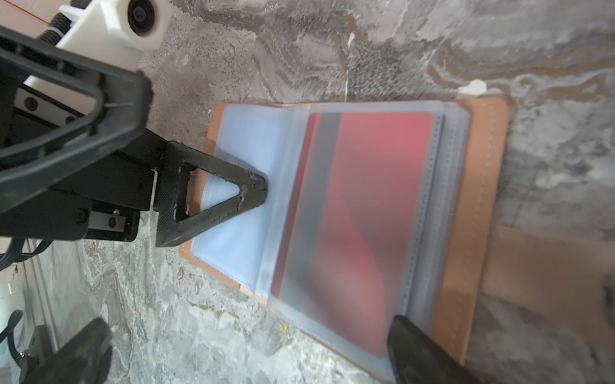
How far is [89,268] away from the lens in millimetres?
274

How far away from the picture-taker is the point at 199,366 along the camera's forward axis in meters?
0.173

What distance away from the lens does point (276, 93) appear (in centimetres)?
17.4

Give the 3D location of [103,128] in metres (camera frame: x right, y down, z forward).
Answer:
(-0.054, -0.016, 0.066)

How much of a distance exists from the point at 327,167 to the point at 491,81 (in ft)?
0.220

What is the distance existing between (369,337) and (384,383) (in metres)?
0.018

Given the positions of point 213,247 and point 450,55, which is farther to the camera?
point 213,247

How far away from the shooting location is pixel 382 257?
0.118 m

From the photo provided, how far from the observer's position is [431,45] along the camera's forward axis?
13.4 centimetres

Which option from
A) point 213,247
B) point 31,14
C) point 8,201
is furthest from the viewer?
point 31,14

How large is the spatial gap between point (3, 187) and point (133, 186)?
9.7cm

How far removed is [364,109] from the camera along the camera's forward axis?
12.8 centimetres

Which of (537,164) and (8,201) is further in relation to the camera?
(537,164)

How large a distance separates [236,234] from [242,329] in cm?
5.0

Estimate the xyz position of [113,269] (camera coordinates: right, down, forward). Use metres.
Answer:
(-0.184, 0.070, 0.246)

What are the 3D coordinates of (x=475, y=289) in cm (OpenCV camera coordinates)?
(5.4, 3.0, 11.2)

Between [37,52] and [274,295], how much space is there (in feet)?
0.419

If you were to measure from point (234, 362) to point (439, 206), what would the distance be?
0.130 meters

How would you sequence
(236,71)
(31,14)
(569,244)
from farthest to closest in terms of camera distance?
(31,14) > (236,71) > (569,244)

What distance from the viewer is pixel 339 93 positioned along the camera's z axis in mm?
153

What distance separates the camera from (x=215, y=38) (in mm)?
218

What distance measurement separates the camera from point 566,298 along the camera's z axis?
0.104 metres

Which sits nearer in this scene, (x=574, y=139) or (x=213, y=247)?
(x=574, y=139)
